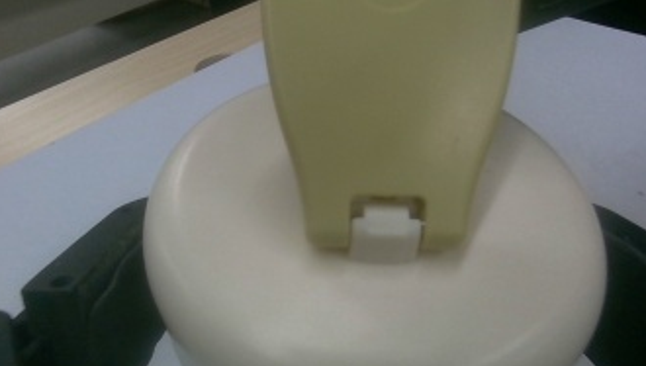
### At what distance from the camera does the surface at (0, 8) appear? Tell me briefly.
I'd say 1137 mm.

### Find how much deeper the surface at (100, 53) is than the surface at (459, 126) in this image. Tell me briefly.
The gap is 1596 mm.

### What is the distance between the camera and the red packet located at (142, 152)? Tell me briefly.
I'd need a view that shows the red packet, and this one doesn't.

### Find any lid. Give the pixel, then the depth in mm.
(394, 79), 52 mm

